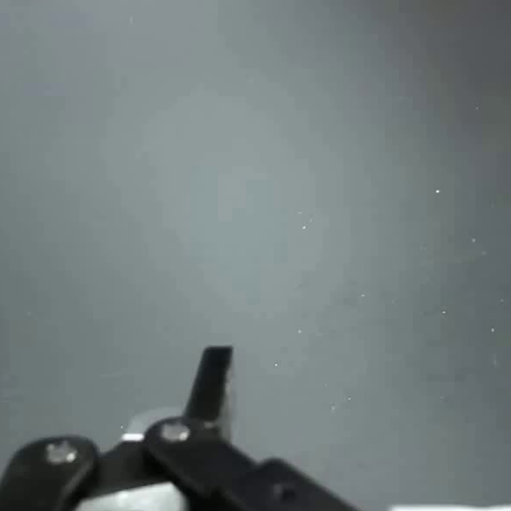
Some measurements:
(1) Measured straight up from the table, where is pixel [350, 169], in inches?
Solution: 0.0
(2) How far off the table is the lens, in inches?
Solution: 20.6
